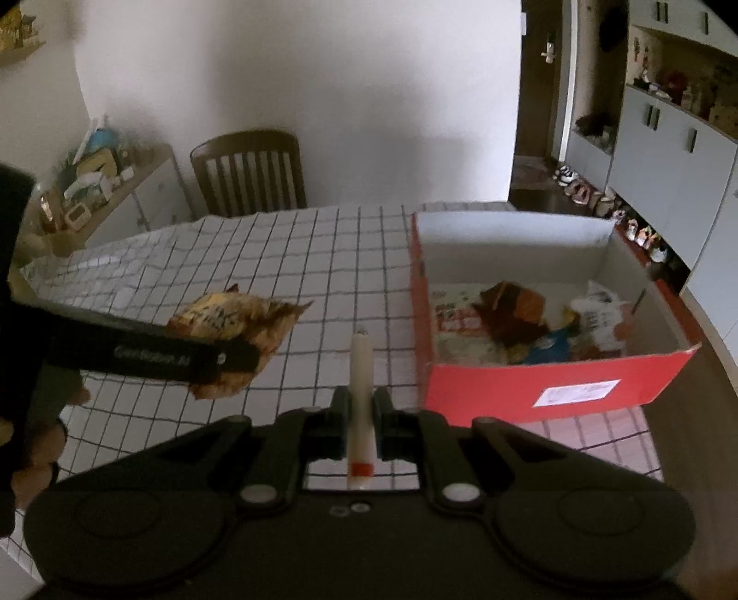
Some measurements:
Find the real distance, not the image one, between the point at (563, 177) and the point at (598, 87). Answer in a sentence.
My estimate is 3.1 feet.
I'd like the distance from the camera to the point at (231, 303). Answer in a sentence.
It's 0.7 feet away.
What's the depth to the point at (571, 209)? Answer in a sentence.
The camera is 6.7 feet from the point at (571, 209).
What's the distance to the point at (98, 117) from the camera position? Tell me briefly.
Roughly 2.9 feet.
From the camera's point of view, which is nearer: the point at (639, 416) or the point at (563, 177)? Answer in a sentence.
It's the point at (639, 416).
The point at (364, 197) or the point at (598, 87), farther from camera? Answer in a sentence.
The point at (598, 87), it's more distant.
